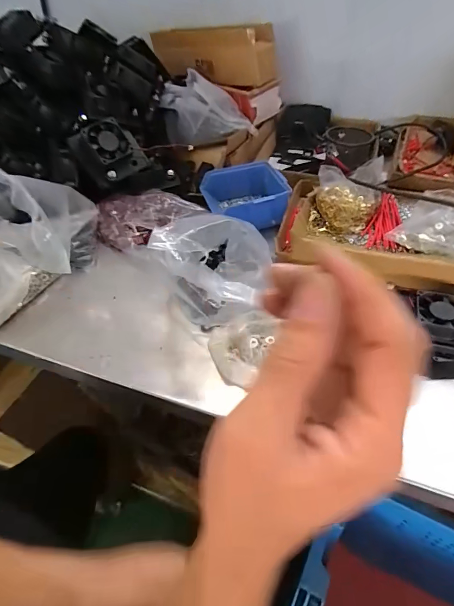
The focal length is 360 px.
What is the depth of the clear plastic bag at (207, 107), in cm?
71.3
